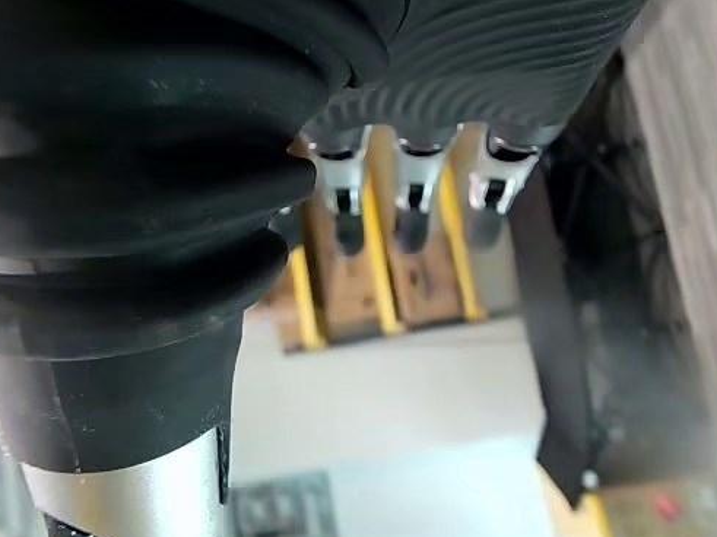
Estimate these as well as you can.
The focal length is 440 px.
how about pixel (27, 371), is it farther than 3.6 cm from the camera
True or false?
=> true
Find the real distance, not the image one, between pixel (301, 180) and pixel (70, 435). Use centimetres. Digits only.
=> 5.8
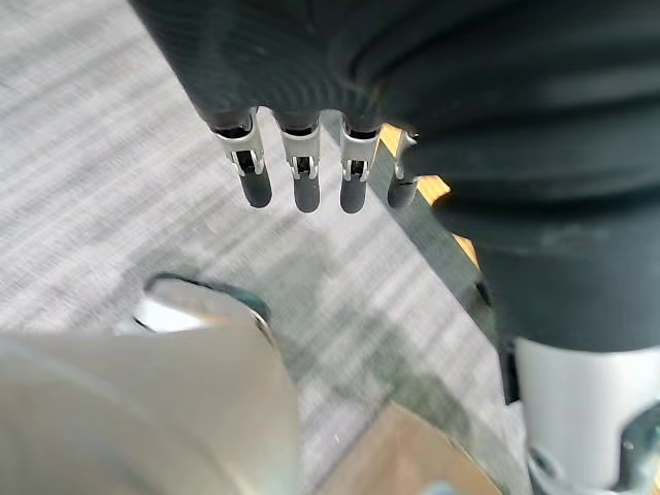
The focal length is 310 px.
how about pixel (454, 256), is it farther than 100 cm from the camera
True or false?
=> false
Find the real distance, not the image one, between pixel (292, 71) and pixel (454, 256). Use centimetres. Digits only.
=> 61.2
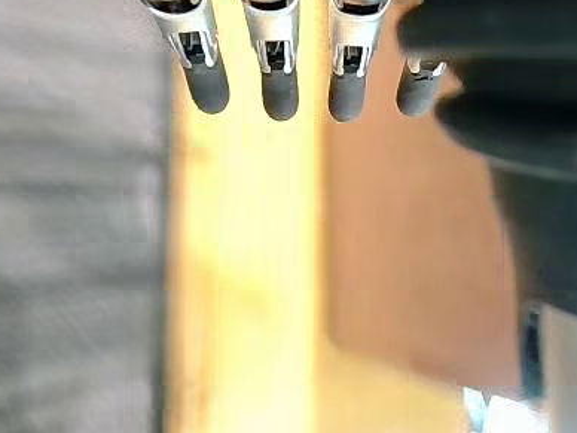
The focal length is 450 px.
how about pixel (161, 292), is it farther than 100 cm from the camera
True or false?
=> false
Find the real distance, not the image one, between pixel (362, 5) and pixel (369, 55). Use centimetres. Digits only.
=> 2.9
